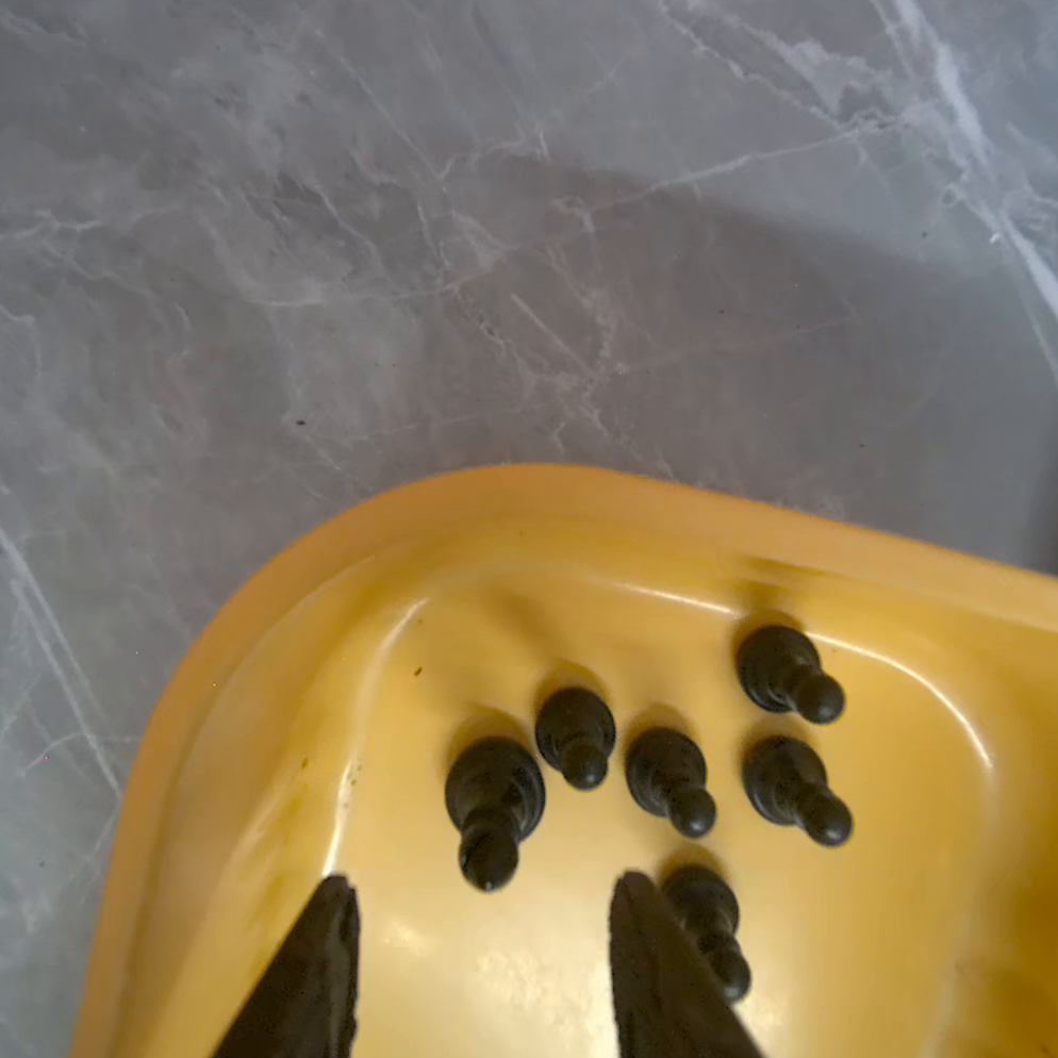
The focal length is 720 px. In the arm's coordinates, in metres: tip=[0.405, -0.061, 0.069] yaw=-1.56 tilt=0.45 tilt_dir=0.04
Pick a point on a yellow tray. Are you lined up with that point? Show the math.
Yellow tray: pixel (596, 501)
Spot straight below the gripper: (485, 829)
Offset right in the image: about 0.014 m
Offset up in the image: about 0.052 m
Image right, in the arm's axes = (cos(yaw), sin(yaw)) = (cos(-1.56), sin(-1.56)) = (0.011, -1.000)
Image up, in the arm's axes = (-sin(yaw), cos(yaw)) = (1.000, 0.011)
Move = offset right * image right + offset up * image up = 0.014 * (0.011, -1.000) + 0.052 * (1.000, 0.011) = (0.052, -0.013) m
New position = tip + move = (0.405, -0.061) + (0.052, -0.013) = (0.457, -0.074) m
Distance to move = sqrt(0.052^2 + (-0.013)^2) = 0.054 m
Lined up (within 0.02 m)? 0.054 >= 0.02, so no
